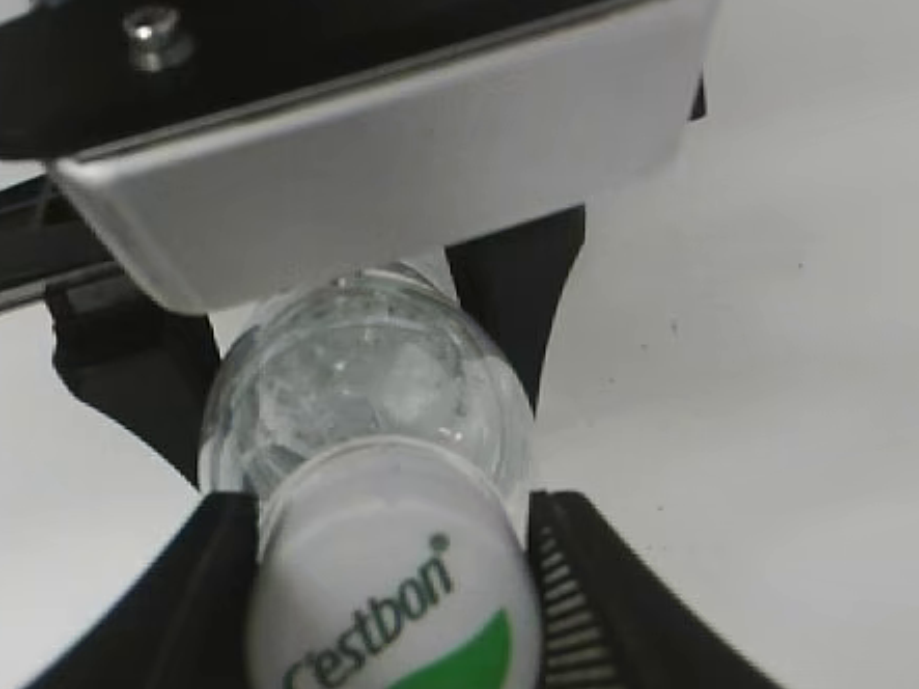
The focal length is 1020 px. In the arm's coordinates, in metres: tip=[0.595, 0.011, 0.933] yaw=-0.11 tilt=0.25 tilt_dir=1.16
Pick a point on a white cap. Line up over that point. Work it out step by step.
White cap: pixel (391, 613)
Spot straight below the gripper: (396, 570)
Offset right in the picture: about -0.004 m
Offset up in the picture: about 0.007 m, after correcting for the viewing angle (in raw pixels, the point is below the landing spot)
Picture right, in the arm's axes = (cos(yaw), sin(yaw)) = (cos(-0.11), sin(-0.11)) = (0.994, -0.110)
Picture up, in the arm's axes = (-sin(yaw), cos(yaw)) = (0.110, 0.994)
Move = offset right * picture right + offset up * picture up = -0.004 * (0.994, -0.110) + 0.007 * (0.110, 0.994) = (-0.003, 0.007) m
Target = tip + move = (0.595, 0.011) + (-0.003, 0.007) = (0.592, 0.018) m
Distance to move = sqrt((-0.003)^2 + 0.007^2) = 0.008 m
Lined up before the move (within 0.02 m)? 0.008 < 0.02, so yes
